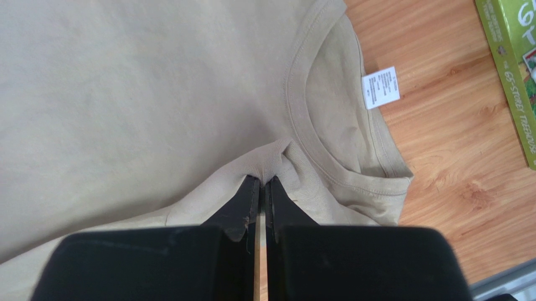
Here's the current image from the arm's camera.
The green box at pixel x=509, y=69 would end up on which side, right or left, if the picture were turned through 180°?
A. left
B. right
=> A
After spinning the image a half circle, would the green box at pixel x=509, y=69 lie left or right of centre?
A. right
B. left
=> B
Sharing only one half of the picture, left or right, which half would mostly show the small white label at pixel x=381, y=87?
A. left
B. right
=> B
